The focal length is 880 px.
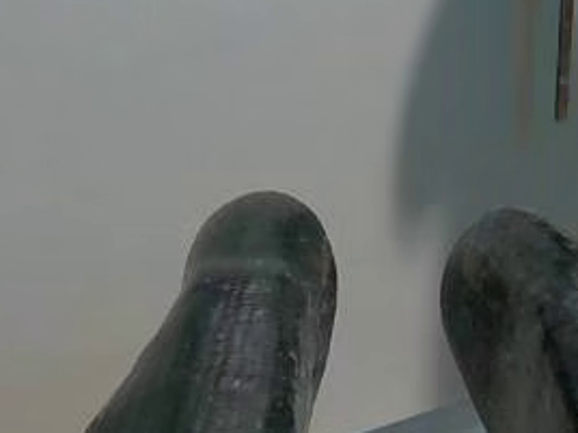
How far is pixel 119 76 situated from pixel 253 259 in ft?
0.297

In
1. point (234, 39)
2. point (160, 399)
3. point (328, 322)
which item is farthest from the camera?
point (234, 39)

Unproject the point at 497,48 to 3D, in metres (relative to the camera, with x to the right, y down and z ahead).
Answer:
(0.046, -0.037, 0.190)

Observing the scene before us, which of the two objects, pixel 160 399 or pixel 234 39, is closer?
pixel 160 399

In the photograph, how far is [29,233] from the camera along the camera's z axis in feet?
0.534

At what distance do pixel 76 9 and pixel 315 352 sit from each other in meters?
0.098

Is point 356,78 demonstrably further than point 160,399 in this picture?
Yes

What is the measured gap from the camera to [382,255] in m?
0.194

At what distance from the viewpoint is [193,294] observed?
77 mm

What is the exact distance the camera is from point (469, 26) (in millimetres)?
186

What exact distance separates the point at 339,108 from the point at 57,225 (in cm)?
6.0

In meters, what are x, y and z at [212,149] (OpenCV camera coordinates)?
(-0.015, -0.013, 0.172)

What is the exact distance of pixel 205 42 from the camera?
0.544 ft

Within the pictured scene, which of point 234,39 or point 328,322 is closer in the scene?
point 328,322

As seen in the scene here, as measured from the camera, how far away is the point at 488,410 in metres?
0.089

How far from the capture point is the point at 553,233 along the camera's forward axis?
0.088 m

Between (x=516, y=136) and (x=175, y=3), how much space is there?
0.279ft

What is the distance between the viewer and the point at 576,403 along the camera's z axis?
6.5 cm

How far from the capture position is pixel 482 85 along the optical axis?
0.628 feet

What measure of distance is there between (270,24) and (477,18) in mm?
48

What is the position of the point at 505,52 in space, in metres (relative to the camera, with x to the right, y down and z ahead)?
(0.048, -0.037, 0.192)

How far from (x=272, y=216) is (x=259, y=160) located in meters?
0.086

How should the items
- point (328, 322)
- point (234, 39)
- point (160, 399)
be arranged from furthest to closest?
1. point (234, 39)
2. point (328, 322)
3. point (160, 399)
